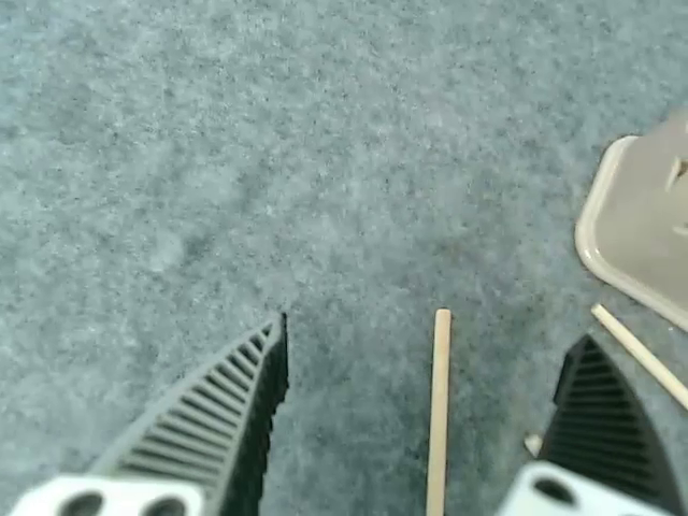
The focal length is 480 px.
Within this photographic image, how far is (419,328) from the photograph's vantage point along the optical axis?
0.176 metres

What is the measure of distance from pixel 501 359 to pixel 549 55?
131 millimetres

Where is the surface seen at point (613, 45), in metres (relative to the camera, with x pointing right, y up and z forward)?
(0.118, 0.094, 0.212)

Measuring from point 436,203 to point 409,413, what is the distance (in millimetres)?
78

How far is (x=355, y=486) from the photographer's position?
161 millimetres

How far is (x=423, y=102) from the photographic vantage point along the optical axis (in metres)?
0.194

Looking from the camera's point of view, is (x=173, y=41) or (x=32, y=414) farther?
(x=173, y=41)

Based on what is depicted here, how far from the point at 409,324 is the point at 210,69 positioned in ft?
0.393

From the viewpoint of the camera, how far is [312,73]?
18.8 centimetres

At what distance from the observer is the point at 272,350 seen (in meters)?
0.111

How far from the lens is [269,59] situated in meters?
0.187

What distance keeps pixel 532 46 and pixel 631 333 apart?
0.125 metres

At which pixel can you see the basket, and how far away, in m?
(634,238), 0.178 m

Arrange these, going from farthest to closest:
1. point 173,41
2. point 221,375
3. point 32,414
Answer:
point 173,41, point 32,414, point 221,375

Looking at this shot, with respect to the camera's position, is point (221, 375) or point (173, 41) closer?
point (221, 375)

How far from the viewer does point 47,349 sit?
156mm

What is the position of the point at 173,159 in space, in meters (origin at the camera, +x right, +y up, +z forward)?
(-0.060, 0.036, 0.173)

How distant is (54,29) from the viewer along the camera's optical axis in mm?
176
